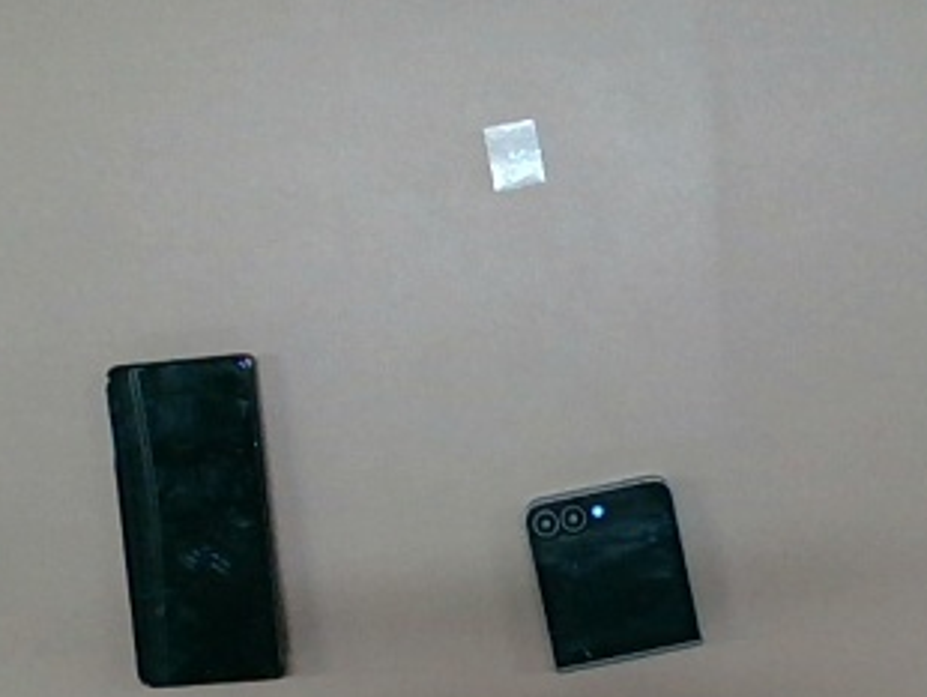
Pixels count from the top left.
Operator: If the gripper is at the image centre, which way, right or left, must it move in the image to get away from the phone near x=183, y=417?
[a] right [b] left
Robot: a
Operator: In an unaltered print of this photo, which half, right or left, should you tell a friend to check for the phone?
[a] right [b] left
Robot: b
